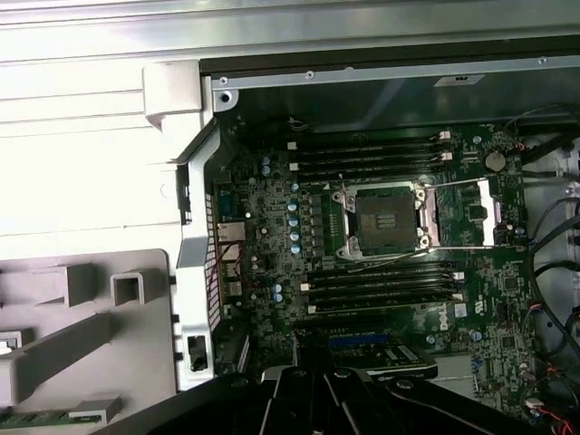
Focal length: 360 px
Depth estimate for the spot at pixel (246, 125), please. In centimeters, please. 30.5 cm
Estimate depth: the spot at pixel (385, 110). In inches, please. 12.0 in
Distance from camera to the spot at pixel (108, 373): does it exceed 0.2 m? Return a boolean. true
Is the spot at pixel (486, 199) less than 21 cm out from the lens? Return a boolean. false
